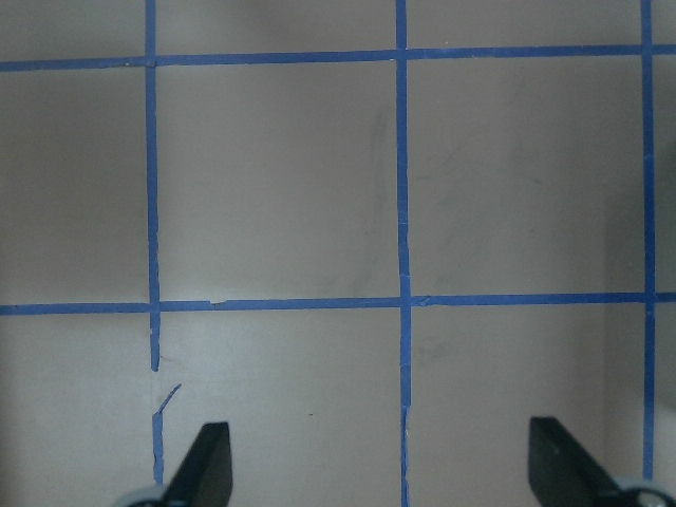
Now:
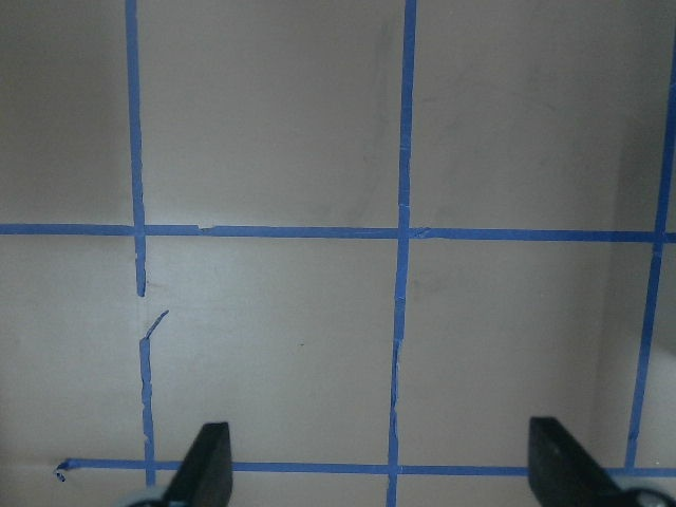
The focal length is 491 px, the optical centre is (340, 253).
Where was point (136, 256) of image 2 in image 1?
[151, 331]
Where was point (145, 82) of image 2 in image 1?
[162, 171]
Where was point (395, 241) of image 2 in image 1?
[398, 309]
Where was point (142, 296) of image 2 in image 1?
[155, 370]
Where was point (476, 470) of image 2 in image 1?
out of view
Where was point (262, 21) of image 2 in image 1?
[268, 114]
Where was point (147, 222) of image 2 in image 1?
[162, 299]
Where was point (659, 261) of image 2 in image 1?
[653, 320]
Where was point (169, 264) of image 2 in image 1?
[182, 339]
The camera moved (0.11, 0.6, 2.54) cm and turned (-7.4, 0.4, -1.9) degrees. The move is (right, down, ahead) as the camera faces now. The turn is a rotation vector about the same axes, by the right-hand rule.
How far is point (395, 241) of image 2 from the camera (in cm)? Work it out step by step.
Same point in image 1: (398, 309)
Lens distortion: small
Without the rotation = (398, 309) rotated by (7.4, -0.4, 1.9) degrees = (393, 247)
Disparity in y = 247 − 241 = 6 px, too small to triangulate
Estimated depth ≈ 46.1 cm
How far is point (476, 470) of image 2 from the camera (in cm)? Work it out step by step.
Same point in image 1: out of view, so can't triangulate
Estimated depth ≈ 49.9 cm
